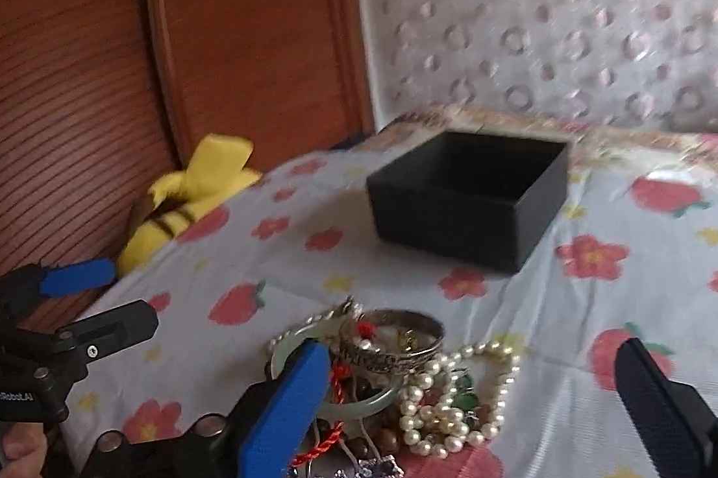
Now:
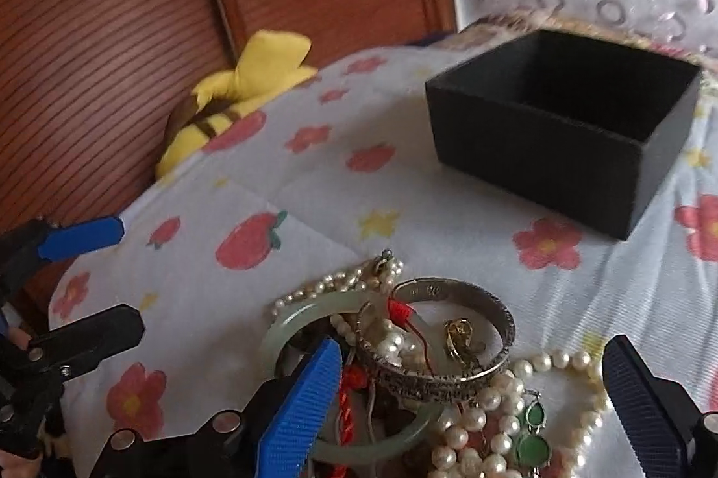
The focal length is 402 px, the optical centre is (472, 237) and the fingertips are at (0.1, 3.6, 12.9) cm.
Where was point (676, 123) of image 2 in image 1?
[548, 188]
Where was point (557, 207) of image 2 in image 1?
[468, 259]
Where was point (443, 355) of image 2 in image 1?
[399, 350]
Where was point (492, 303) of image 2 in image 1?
[427, 322]
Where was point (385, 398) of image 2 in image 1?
[363, 383]
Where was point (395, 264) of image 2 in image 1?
[357, 305]
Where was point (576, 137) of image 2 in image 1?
[469, 207]
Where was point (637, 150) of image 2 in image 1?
[511, 209]
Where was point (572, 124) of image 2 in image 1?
[470, 197]
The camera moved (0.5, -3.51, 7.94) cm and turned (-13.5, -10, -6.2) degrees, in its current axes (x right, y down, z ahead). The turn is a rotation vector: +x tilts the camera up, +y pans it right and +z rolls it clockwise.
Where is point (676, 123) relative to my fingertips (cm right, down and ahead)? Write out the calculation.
Same point in image 1: (548, 188)
Lens distortion: too large to triangulate
Depth: about 18.2 cm
Right of the camera: about 10.6 cm
Down from the camera: about -5.9 cm
From the fingertips = (right, down, depth) - fingertips = (10.6, -5.9, 18.2) - (0.1, 3.6, 12.9) = (10.5, -9.5, 5.3) cm
Between the fingers? no
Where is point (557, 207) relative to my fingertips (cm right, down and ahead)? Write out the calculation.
Same point in image 1: (468, 259)
Lens distortion: small
Without the rotation = (468, 259) rotated by (13.5, 10, 6.2) degrees = (542, 166)
Shift in y = 166 - 207 = -41 px
Pixels from centre = 166 - 237 = -71 px
Depth = (focal length * move down - pixels from centre * move ahead) / shift = (402 * (-3.51) - (-71) * 7.94) / (-41) = (-1411.02 - (-563.74)) / (-41) = -847.28 / (-41) = 20.7 cm
Right of the camera: about 4.5 cm
Down from the camera: about -1.6 cm
From the fingertips = (right, down, depth) - fingertips = (4.5, -1.6, 20.7) - (0.1, 3.6, 12.9) = (4.4, -5.2, 7.8) cm
Between the fingers? no
